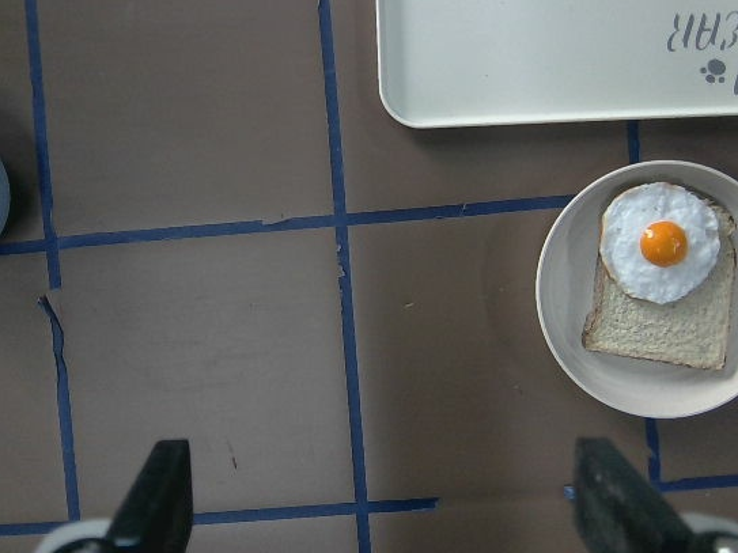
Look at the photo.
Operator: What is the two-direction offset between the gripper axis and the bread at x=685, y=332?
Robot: Right by 10.4 inches; down by 2.4 inches.
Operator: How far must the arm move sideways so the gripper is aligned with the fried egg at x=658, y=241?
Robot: Right by 9.2 inches.
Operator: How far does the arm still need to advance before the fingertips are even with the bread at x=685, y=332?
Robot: About 12.9 inches.
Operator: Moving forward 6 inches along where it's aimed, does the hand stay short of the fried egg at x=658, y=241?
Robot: Yes.
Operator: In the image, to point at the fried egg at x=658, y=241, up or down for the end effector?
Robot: Up.
